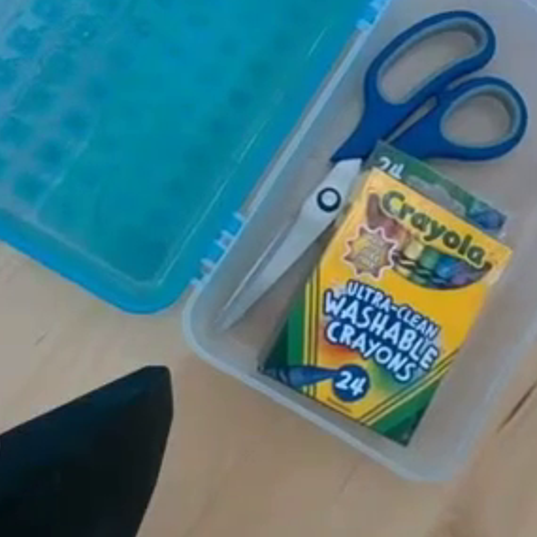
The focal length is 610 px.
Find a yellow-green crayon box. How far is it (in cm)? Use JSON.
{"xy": [387, 302], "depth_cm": 25.6}
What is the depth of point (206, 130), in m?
0.277
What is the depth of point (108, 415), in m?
0.087
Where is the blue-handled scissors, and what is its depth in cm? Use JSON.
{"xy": [417, 106], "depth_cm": 29.0}
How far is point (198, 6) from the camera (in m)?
0.276
